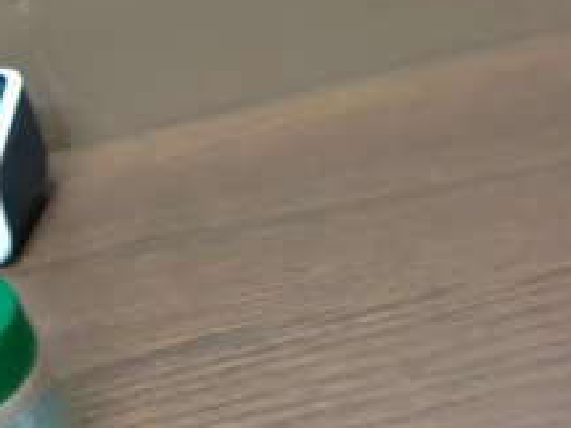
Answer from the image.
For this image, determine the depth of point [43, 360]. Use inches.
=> 13.1 in
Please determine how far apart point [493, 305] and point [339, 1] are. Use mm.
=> 285 mm
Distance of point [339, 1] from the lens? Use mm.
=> 601 mm
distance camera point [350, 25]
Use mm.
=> 610 mm
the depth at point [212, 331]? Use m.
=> 0.417 m
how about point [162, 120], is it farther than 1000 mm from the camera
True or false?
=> false
